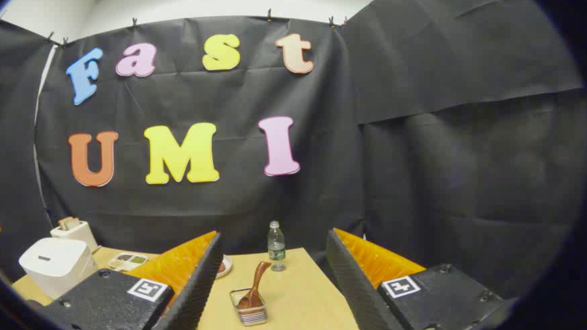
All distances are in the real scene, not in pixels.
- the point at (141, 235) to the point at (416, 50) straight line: 63 inches
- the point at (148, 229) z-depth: 33 inches
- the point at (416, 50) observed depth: 26 inches
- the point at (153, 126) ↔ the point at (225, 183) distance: 18 inches
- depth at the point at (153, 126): 33 inches
